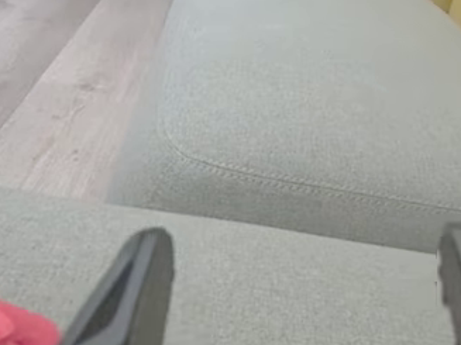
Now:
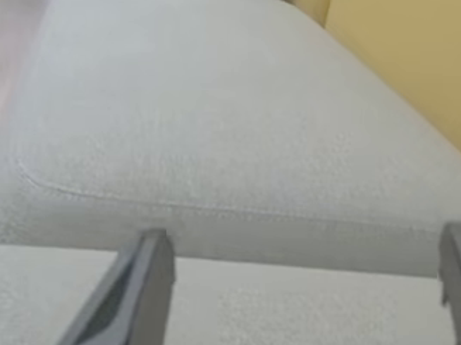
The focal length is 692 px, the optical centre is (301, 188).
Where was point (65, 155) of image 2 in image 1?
[211, 129]
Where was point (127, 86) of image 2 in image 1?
[267, 65]
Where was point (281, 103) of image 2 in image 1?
[416, 89]
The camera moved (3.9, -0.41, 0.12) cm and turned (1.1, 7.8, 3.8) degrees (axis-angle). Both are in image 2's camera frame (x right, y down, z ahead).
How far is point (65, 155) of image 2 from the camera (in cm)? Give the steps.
Same point in image 1: (211, 129)
Lens distortion: small
Corrected for the turn = (211, 129) rotated by (-1.1, -7.8, -3.8) degrees = (110, 150)
Shift in x = 110 − 65 = 45 px
Pixels from centre = 110 − 301 = -191 px
Depth = (focal length × move right − pixels from centre × move ahead) ÷ shift = (692 × 3.9 − (-191) × 0.12) ÷ 45 = (2698.8 − (-22.92)) ÷ 45 = 2721.72 ÷ 45 = 60.5 cm
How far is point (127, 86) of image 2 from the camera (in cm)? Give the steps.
Same point in image 1: (267, 65)
Lens distortion: small
Corrected for the turn = (267, 65) rotated by (-1.1, -7.8, -3.8) degrees = (164, 82)
Shift in x = 164 − 127 = 37 px
Pixels from centre = 164 − 301 = -137 px
Depth = (focal length × move right − pixels from centre × move ahead) ÷ shift = (692 × 3.9 − (-137) × 0.12) ÷ 37 = (2698.8 − (-16.44)) ÷ 37 = 2715.24 ÷ 37 = 73.4 cm
